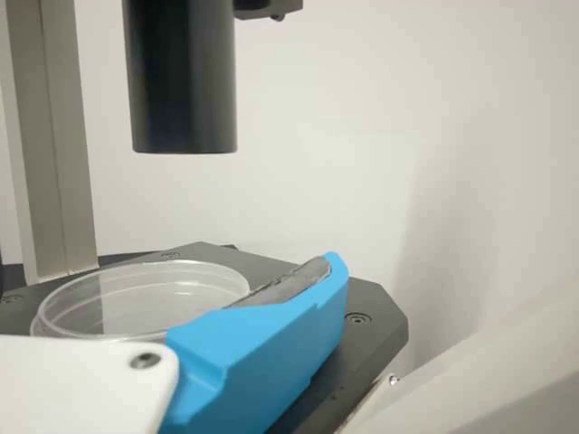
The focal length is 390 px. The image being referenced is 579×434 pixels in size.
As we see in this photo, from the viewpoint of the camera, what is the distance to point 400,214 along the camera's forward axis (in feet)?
1.262

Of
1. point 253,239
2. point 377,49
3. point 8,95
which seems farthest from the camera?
point 253,239

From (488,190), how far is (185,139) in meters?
0.270

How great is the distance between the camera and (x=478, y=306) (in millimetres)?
349

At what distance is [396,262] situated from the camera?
392 mm

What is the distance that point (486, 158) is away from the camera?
328 millimetres

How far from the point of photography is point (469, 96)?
32.7 cm

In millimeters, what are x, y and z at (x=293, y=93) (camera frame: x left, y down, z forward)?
(-4, -133, 426)

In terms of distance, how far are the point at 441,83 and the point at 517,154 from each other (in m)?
0.085

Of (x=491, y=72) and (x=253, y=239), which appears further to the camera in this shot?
(x=253, y=239)

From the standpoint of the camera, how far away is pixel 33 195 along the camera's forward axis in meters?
0.254

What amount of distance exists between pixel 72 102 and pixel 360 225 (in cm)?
27.7

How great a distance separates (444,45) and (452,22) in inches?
0.70

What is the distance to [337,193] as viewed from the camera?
422 millimetres

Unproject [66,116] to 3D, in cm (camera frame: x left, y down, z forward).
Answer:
(14.6, -6.5, 25.9)

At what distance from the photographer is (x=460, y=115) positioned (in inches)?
13.16

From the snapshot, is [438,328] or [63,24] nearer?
[63,24]
